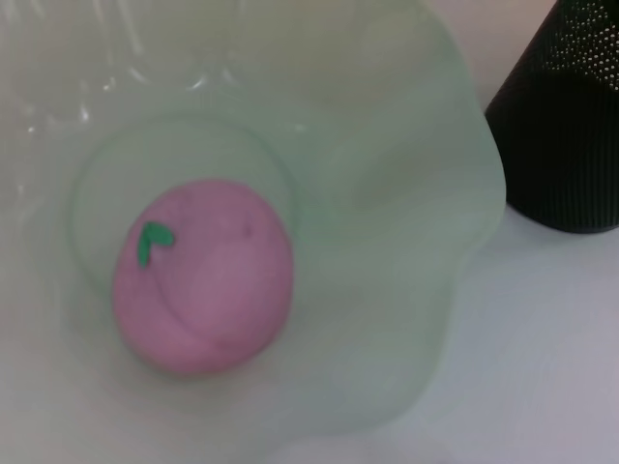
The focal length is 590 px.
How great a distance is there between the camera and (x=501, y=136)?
0.785 feet

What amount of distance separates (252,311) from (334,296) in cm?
4.4

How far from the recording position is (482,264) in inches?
9.65

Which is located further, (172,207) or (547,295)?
(547,295)

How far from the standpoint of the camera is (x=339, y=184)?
9.73 inches

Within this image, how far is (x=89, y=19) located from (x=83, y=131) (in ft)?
0.150

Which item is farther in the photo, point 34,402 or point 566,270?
point 566,270

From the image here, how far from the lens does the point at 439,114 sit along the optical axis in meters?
0.226

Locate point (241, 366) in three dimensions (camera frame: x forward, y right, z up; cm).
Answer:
(21.6, -2.3, -4.8)

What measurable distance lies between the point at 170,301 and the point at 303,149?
3.80 inches

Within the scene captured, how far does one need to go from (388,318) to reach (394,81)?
0.095m

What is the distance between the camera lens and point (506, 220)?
0.832 ft

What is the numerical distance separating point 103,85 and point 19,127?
3.8 cm

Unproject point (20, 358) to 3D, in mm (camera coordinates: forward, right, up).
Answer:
(214, -101, -44)

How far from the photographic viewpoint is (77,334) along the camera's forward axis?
219mm

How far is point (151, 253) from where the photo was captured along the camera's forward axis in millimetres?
197

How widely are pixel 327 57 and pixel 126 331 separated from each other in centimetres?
13.7

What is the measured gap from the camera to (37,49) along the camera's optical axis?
0.805 ft

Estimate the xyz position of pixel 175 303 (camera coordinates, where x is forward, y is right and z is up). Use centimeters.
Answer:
(19.1, -4.1, -2.2)

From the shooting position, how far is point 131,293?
0.651ft
